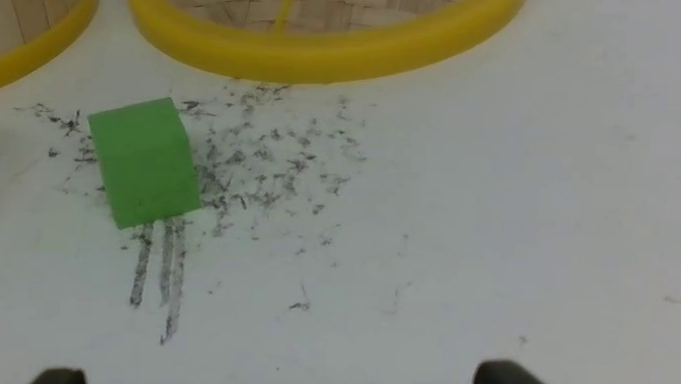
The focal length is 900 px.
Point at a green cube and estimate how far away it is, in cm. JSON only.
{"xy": [137, 132], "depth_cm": 34.8}
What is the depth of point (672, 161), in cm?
35.7
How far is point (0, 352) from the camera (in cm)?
31.1
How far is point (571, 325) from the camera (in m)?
0.295
